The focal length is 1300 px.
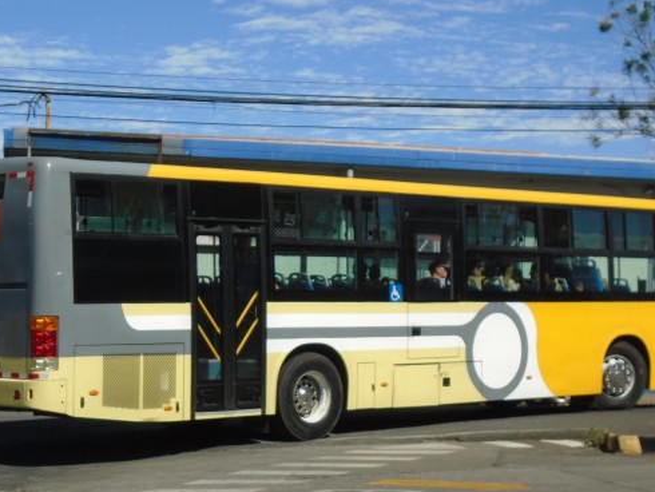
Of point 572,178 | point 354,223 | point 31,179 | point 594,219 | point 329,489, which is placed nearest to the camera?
point 329,489

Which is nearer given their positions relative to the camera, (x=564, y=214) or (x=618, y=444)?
(x=618, y=444)

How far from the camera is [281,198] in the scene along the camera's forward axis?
53.9 feet

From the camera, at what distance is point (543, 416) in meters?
20.2

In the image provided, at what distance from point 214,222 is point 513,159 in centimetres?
1923

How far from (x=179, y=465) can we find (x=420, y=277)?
16.3ft

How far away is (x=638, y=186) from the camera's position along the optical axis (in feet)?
120

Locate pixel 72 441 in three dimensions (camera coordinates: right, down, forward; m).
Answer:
(-3.33, 2.56, 17.03)

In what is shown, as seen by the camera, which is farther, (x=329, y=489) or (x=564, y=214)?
(x=564, y=214)

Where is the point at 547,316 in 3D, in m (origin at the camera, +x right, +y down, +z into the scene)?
(3.30, 1.05, 19.52)

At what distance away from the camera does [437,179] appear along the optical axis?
1316 inches

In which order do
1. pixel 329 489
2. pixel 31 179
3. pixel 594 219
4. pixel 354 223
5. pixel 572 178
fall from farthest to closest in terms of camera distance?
pixel 572 178, pixel 594 219, pixel 354 223, pixel 31 179, pixel 329 489

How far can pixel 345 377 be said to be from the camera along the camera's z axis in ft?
55.9

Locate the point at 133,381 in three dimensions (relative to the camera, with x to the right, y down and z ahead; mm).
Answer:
(-2187, 1526, 14658)

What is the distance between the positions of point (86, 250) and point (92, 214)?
0.42 metres

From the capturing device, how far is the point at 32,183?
1428 centimetres

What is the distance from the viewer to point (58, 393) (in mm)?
14006

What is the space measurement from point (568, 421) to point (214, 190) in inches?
257

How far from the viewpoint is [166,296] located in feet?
49.5

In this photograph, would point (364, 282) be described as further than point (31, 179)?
Yes

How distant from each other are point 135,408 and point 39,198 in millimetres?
2581

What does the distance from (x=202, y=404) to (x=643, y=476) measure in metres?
5.25

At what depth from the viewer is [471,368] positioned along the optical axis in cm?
1857
